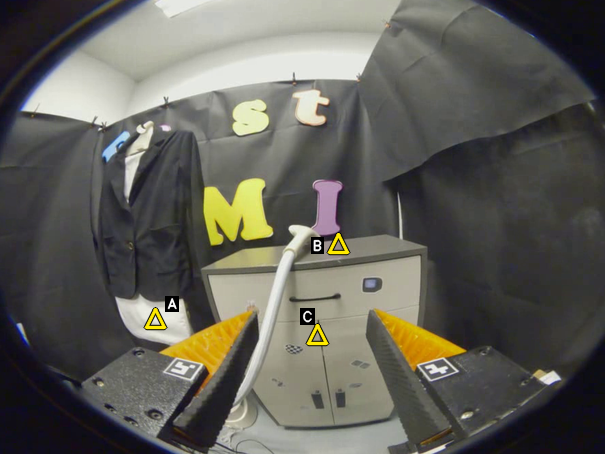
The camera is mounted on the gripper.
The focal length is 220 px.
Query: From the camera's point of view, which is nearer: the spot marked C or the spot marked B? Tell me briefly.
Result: The spot marked C is nearer.
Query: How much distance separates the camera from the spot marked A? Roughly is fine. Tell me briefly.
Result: It's 49 centimetres away.
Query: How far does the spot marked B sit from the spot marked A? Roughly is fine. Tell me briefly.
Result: Close to 64 centimetres.
